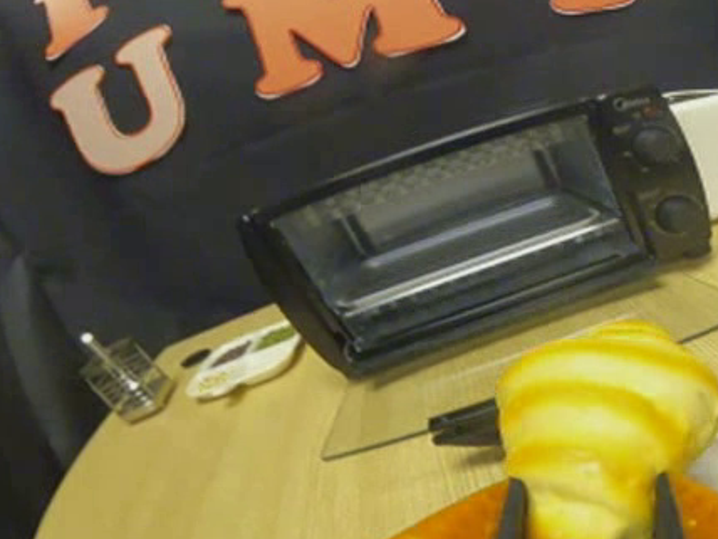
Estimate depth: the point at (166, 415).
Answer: 65.4 cm.
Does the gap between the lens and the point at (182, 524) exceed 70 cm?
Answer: No.
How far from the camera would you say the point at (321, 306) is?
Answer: 45.1 cm.
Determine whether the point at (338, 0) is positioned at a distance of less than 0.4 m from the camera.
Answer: No.
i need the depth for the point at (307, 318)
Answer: 44.8 cm.
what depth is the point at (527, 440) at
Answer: 14.1 cm.
